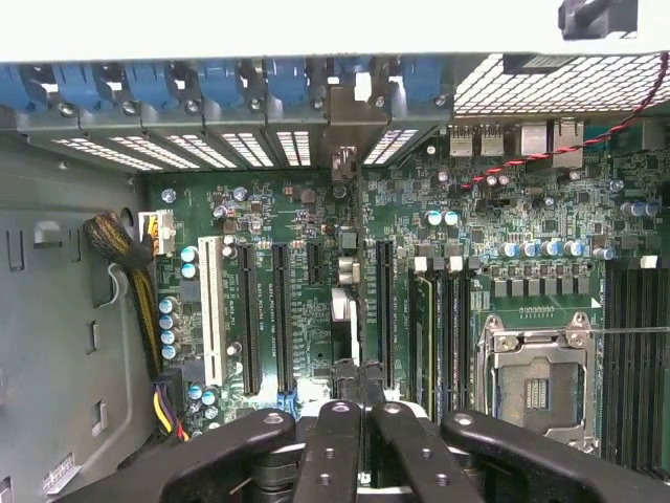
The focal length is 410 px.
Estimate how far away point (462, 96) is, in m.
0.180
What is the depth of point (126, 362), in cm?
21.9
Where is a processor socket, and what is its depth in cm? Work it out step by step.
Position in the image: (535, 387)
Edge pixels: (476, 385), (593, 382)
Apparent size = sqrt((593 - 476)^2 + (385 - 382)^2) = 117 px
True size: about 7.6 cm
Distance from the camera = focal length * true size / apparent size = 410 * 7.6 / 117 = 26.6 cm
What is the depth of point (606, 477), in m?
0.080
